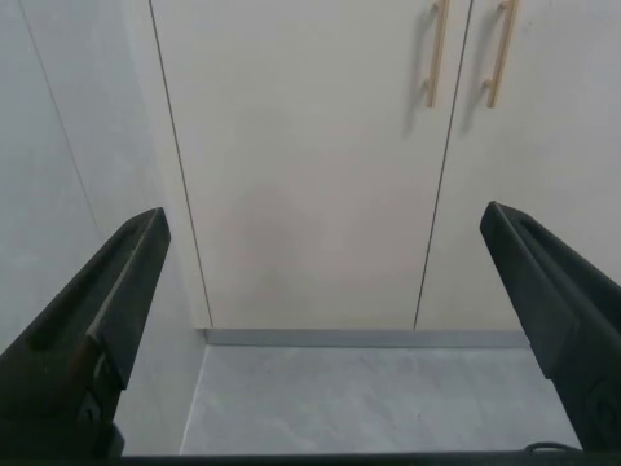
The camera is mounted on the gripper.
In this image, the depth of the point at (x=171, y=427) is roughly 67.3 cm.
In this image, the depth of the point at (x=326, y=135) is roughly 59.7 cm.
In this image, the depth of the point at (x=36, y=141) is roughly 37.6 cm.
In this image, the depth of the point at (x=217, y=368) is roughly 85.5 cm.
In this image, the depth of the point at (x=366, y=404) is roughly 79.7 cm.
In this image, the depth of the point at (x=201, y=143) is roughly 60.1 cm.
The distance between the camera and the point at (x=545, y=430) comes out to 76.5 cm.
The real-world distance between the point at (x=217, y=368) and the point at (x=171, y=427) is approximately 19.0 cm.
